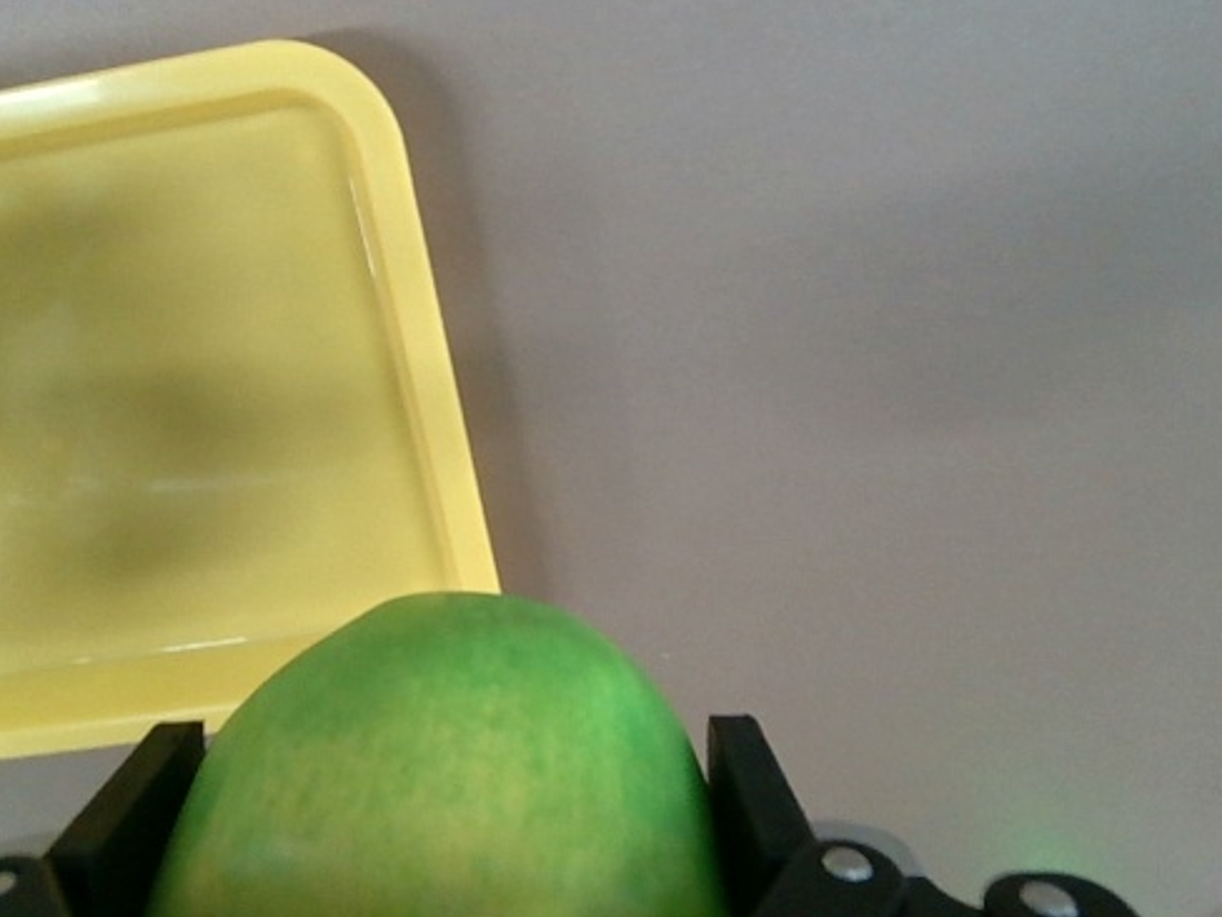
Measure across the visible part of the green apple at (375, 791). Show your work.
Actual size ≈ 6.4 cm
Endpoints: (194, 791), (702, 791)
Size in the image = 702 - 194 = 508 px
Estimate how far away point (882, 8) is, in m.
0.311
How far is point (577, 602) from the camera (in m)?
0.415
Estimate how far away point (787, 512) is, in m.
0.394
